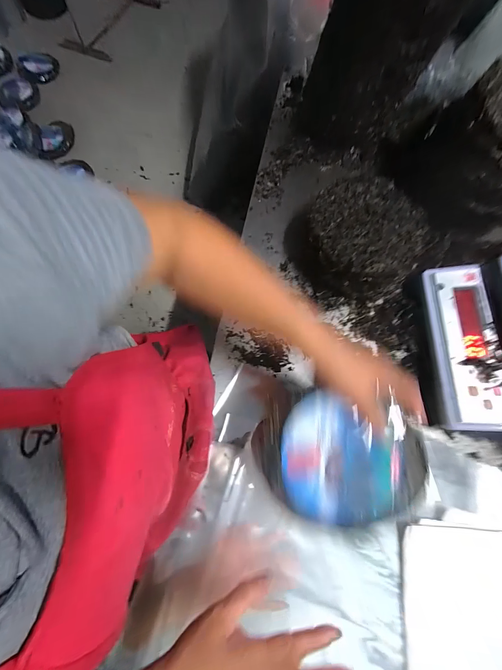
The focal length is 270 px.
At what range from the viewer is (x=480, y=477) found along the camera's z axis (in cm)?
45.4

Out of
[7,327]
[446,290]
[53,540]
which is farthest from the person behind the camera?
[446,290]

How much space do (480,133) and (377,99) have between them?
0.660 ft

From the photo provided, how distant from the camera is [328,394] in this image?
341 mm

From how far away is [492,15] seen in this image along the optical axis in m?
0.718

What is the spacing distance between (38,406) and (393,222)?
56.2 cm

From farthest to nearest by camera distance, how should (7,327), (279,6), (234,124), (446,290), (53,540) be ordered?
(234,124) → (279,6) → (446,290) → (53,540) → (7,327)

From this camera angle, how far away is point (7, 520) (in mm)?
148

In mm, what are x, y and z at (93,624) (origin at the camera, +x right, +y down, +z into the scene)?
(-119, 218, 207)

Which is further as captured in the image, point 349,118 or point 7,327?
point 349,118

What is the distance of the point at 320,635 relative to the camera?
0.279 meters

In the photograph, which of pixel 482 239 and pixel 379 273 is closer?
pixel 379 273

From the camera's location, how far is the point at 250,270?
30.4 centimetres

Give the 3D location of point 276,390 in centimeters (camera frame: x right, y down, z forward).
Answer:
(4.5, 9.9, 49.2)

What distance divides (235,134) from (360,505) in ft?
3.983

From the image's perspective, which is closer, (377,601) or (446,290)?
(377,601)

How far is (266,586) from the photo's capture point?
31.5 cm

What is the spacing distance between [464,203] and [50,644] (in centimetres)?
78.0

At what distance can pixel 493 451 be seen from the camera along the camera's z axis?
47.2 cm

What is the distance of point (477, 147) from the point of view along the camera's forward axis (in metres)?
0.474

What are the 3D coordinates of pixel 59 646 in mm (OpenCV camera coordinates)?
(-128, 207, 183)

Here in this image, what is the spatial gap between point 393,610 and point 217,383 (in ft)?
1.389

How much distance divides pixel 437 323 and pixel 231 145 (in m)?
1.005
